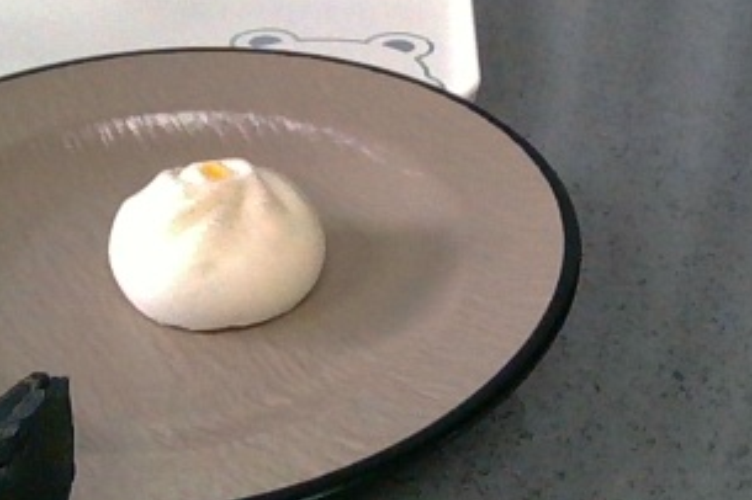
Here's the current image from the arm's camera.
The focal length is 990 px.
Can you estimate how wide the cream-white bun at pixel 218,245 actually is? (in inches) Leave out the unit. Answer: 2.3
At what distance from the camera does the cream-white bun at pixel 218,245 appear? (in inches) Leave out the unit. Answer: 10.0
